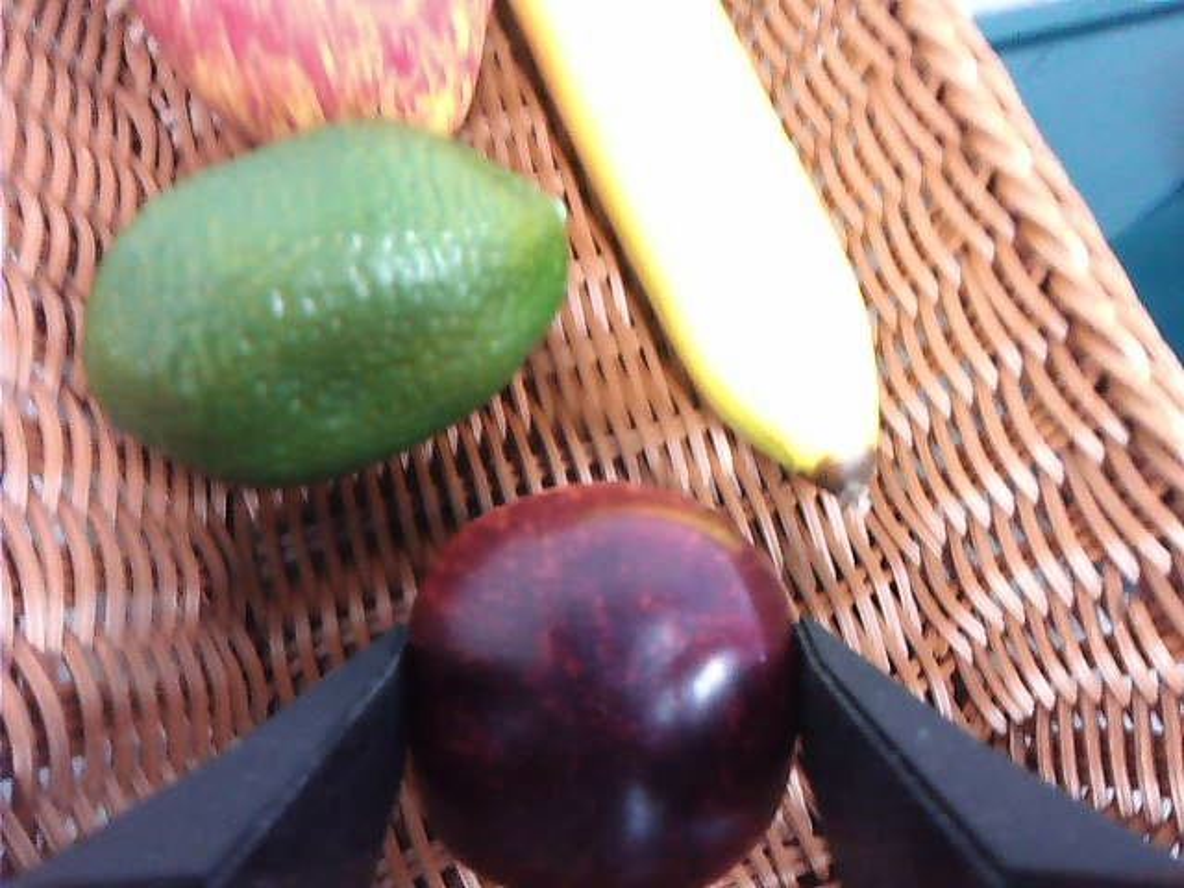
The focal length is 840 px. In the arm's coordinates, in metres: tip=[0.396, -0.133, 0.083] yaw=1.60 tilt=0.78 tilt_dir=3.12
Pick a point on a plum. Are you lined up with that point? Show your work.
Plum: pixel (602, 683)
Going straight down, the gripper lands at: (612, 647)
Offset right in the image ≈ -0.002 m
Offset up in the image ≈ -0.009 m
Image right, in the arm's axes = (cos(yaw), sin(yaw)) = (cos(1.60), sin(1.60)) = (-0.029, 1.000)
Image up, in the arm's axes = (-sin(yaw), cos(yaw)) = (-1.000, -0.029)
Move = offset right * image right + offset up * image up = -0.002 * (-0.029, 1.000) + (-0.009) * (-1.000, -0.029) = (0.009, -0.002) m
Goal = tip + move = (0.396, -0.133) + (0.009, -0.002) = (0.405, -0.135) m
Distance to move = sqrt(0.009^2 + (-0.002)^2) = 0.009 m
Lined up (within 0.02 m)? 0.009 < 0.02, so yes
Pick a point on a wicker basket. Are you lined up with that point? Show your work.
Wicker basket: pixel (1038, 461)
Going straight down, the gripper lands at: (612, 647)
Offset right in the image ≈ 0.078 m
Offset up in the image ≈ 0.036 m
Image right, in the arm's axes = (cos(yaw), sin(yaw)) = (cos(1.60), sin(1.60)) = (-0.029, 1.000)
Image up, in the arm's axes = (-sin(yaw), cos(yaw)) = (-1.000, -0.029)
Move = offset right * image right + offset up * image up = 0.078 * (-0.029, 1.000) + 0.036 * (-1.000, -0.029) = (-0.038, 0.077) m
Goal = tip + move = (0.396, -0.133) + (-0.038, 0.077) = (0.358, -0.056) m
Distance to move = sqrt((-0.038)^2 + 0.077^2) = 0.086 m
Lined up (within 0.02 m)? 0.086 >= 0.02, so no
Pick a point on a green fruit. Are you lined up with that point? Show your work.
Green fruit: pixel (324, 298)
Going straight down, the gripper lands at: (612, 647)
Offset right in the image ≈ -0.045 m
Offset up in the image ≈ 0.053 m
Image right, in the arm's axes = (cos(yaw), sin(yaw)) = (cos(1.60), sin(1.60)) = (-0.029, 1.000)
Image up, in the arm's axes = (-sin(yaw), cos(yaw)) = (-1.000, -0.029)
Move = offset right * image right + offset up * image up = -0.045 * (-0.029, 1.000) + 0.053 * (-1.000, -0.029) = (-0.052, -0.047) m
Goal = tip + move = (0.396, -0.133) + (-0.052, -0.047) = (0.344, -0.180) m
Distance to move = sqrt((-0.052)^2 + (-0.047)^2) = 0.070 m
Lined up (within 0.02 m)? 0.070 >= 0.02, so no
